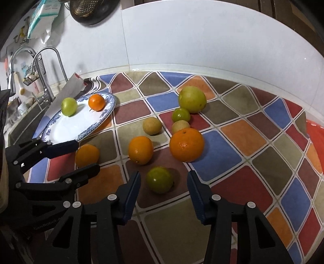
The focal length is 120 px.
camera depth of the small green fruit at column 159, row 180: 11.7 cm
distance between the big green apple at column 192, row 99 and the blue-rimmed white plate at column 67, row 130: 26.8 cm
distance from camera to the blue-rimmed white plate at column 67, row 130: 21.9 cm
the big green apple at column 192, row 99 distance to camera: 19.3 cm
